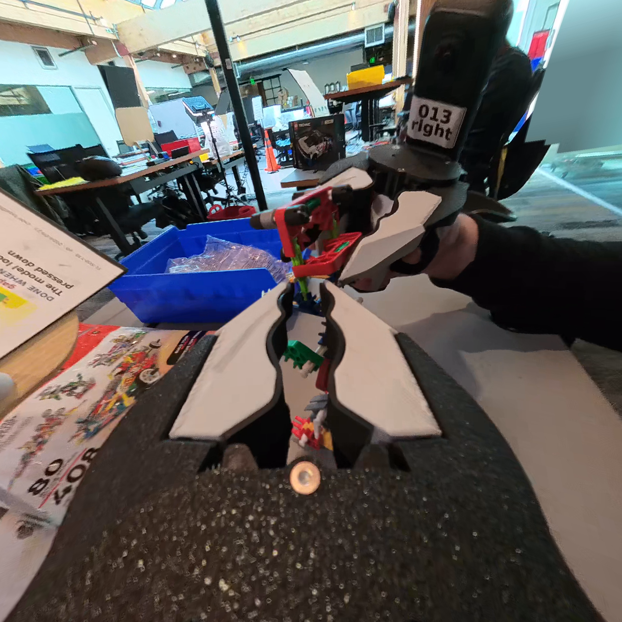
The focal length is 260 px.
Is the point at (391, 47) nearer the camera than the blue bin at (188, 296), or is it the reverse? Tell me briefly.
the blue bin at (188, 296)
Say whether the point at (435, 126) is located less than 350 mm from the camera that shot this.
yes
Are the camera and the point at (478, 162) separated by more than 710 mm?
yes
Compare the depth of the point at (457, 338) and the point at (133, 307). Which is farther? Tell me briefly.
The farther one is the point at (133, 307).
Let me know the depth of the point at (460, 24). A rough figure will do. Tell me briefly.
Depth: 145 mm.
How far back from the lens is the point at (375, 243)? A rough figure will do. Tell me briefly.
143 mm or so.
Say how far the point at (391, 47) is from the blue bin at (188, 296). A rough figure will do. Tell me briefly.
Just about 7013 mm.
